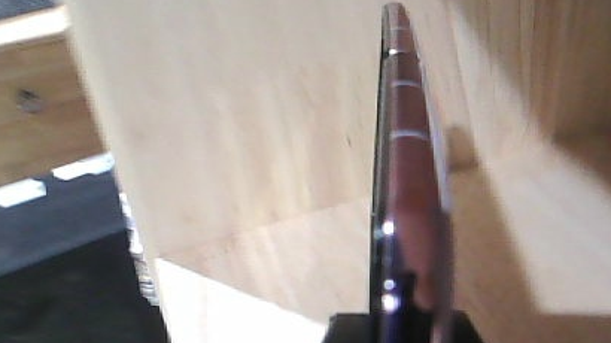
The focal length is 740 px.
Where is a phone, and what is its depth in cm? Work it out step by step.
Position in the image: (413, 255)
Edge pixels: (369, 283), (451, 285)
Apparent size = √((451 − 369)² + (285 − 283)²) = 82 px
True size ≈ 1.0 cm
Depth = focal length × true size ÷ apparent size = 740 × 1.0 ÷ 82 = 9.0 cm
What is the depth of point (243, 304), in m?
0.31
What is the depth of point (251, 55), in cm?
29.5
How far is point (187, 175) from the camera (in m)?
0.31
